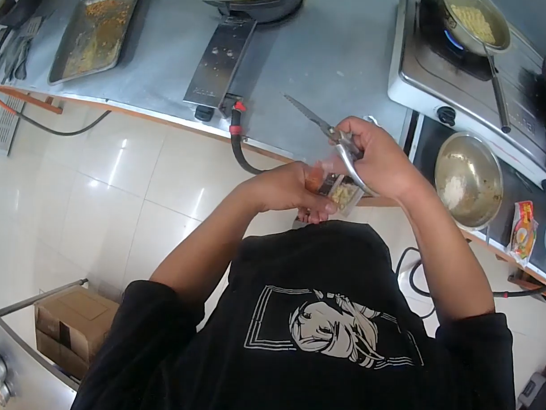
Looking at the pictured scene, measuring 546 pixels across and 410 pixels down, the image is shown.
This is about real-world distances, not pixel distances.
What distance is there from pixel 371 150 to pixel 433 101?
0.33 metres

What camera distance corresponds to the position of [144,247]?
4.750 ft

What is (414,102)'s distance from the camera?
0.53 metres

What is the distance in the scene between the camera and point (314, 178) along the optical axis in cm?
40.7

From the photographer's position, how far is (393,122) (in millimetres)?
562

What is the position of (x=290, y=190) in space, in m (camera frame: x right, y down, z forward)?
(0.024, -0.021, 0.394)

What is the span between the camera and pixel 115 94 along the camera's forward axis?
23.57 inches

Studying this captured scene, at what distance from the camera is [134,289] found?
0.33 m

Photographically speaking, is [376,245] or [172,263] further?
[376,245]

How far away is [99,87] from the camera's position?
1.975 ft

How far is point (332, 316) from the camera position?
24.4 cm

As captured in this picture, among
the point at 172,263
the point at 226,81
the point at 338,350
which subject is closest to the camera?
the point at 338,350

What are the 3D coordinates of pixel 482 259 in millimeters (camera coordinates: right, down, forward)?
(703, 168, 711)

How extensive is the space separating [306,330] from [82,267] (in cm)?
180.3

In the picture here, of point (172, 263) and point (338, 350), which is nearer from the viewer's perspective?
point (338, 350)

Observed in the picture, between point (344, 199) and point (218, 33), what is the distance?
0.46 m

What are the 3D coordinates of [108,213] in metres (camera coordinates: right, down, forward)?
(-0.987, 0.040, 1.452)

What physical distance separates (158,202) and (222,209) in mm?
1194

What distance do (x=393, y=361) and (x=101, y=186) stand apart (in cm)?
172.1

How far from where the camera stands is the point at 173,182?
142.3 centimetres

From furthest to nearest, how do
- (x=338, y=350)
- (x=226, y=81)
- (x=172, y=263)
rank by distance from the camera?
(x=226, y=81) > (x=172, y=263) > (x=338, y=350)

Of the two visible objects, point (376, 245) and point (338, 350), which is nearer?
point (338, 350)

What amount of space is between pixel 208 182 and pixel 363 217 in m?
0.81
